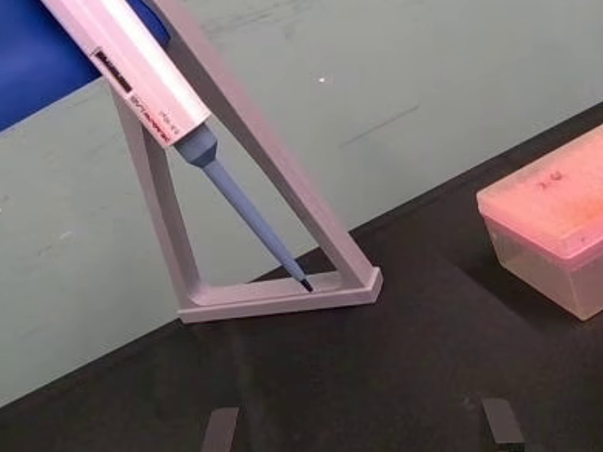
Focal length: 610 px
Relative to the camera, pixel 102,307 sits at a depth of 75.6 cm.
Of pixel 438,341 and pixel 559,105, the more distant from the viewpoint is pixel 559,105.
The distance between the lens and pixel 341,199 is 77.7 cm.
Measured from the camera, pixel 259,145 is 35.3 cm away.
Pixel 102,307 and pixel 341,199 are 31.9 cm apart.
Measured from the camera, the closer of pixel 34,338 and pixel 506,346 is pixel 506,346.
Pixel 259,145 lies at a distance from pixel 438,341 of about 15.0 cm.
